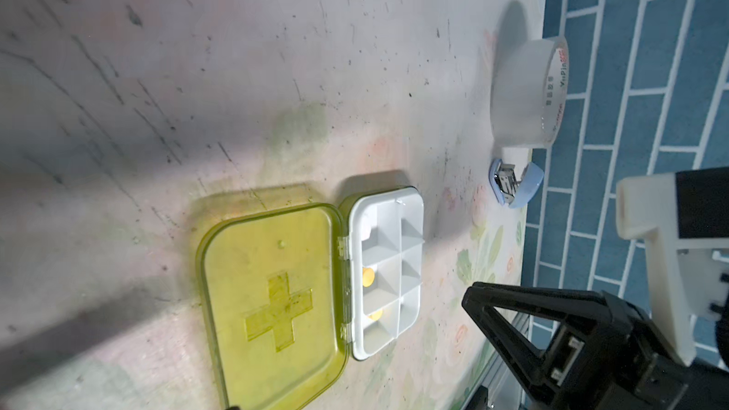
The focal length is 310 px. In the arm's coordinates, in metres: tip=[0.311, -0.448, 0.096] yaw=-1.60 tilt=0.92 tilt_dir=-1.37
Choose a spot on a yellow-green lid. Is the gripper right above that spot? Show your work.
Yellow-green lid: at (270, 264)
Where the gripper would land: (251, 321)
Error right in the image ≈ 0.012 m
Error up in the image ≈ 0.021 m
Image right, in the arm's axes = (cos(yaw), sin(yaw)) = (cos(-1.60), sin(-1.60)) = (-0.029, -1.000)
Image up, in the arm's axes = (-sin(yaw), cos(yaw)) = (1.000, -0.029)
Move = error right · image right + error up · image up = 0.012 · (-0.029, -1.000) + 0.021 · (1.000, -0.029) = (0.021, -0.013) m
Goal = tip + move = (0.311, -0.448) + (0.021, -0.013) = (0.332, -0.461) m
Length of the move = √(0.021² + (-0.013)²) = 0.025 m
Lined up (within 0.02 m)? 0.025 ≥ 0.02, so no
